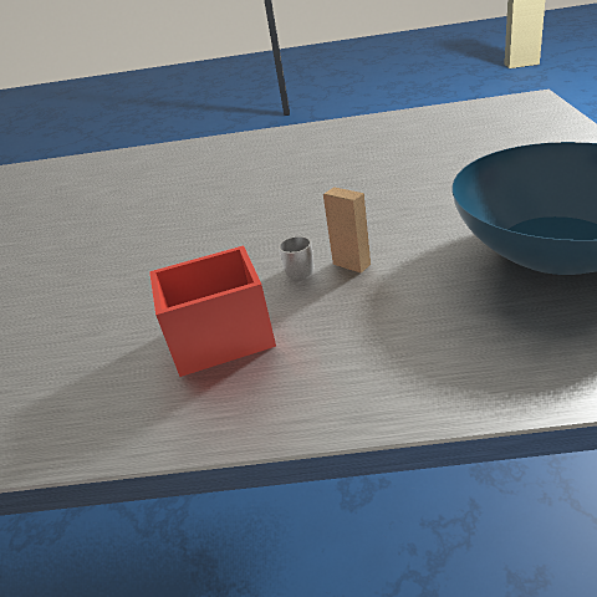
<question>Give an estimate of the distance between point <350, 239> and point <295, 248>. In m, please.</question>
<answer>0.07 m</answer>
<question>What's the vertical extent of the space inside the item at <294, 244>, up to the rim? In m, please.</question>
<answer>0.03 m</answer>
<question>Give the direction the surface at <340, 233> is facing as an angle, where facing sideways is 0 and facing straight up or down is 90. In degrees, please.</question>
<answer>0 degrees</answer>
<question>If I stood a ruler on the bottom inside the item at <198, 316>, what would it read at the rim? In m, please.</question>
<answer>0.06 m</answer>
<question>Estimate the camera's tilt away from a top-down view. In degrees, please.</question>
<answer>55 degrees</answer>
